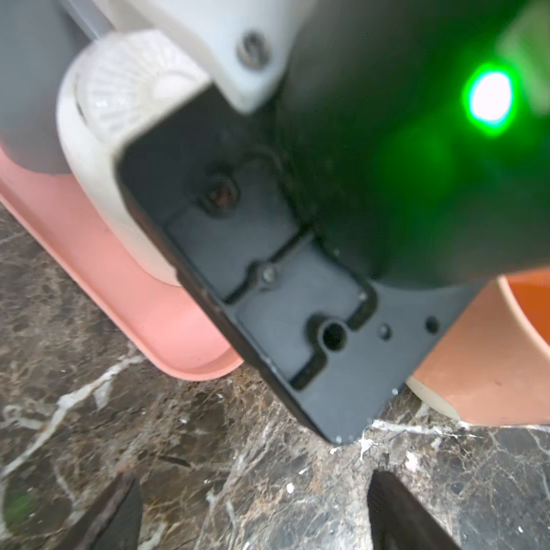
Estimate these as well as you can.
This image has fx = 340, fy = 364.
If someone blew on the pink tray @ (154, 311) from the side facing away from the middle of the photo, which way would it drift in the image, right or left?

Right

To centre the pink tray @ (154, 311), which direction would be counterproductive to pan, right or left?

Right

